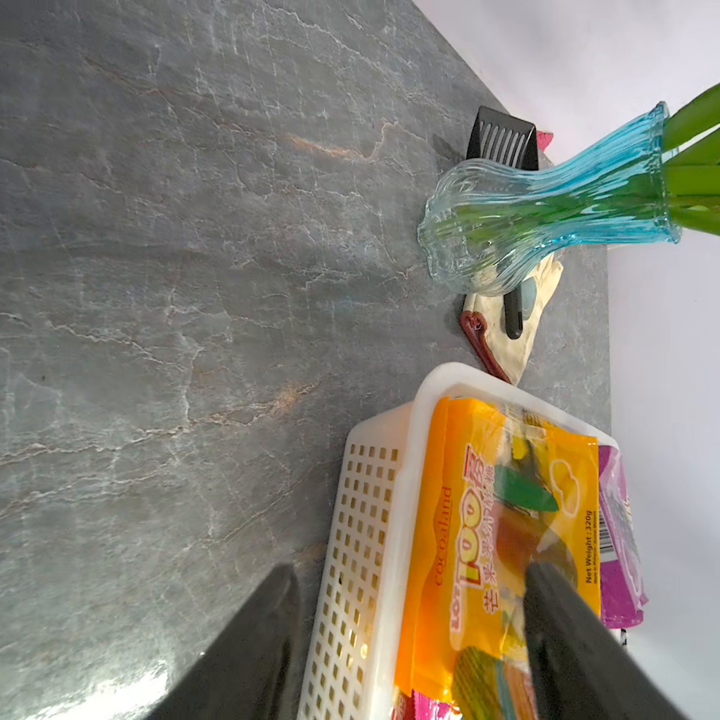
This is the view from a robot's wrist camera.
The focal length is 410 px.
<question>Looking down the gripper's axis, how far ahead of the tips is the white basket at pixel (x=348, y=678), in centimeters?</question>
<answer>Roughly 5.3 cm.</answer>
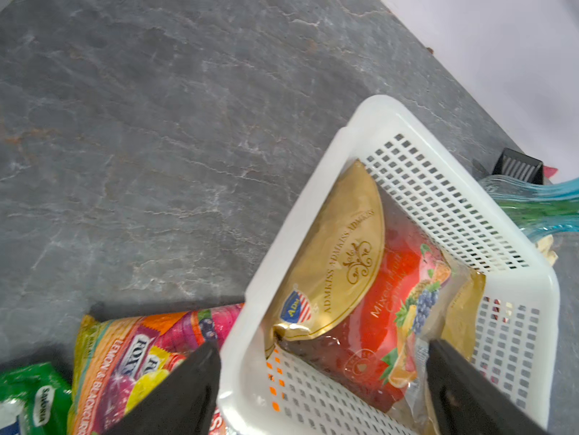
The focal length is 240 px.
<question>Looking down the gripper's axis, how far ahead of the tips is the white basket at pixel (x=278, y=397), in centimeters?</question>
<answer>Roughly 3.8 cm.</answer>
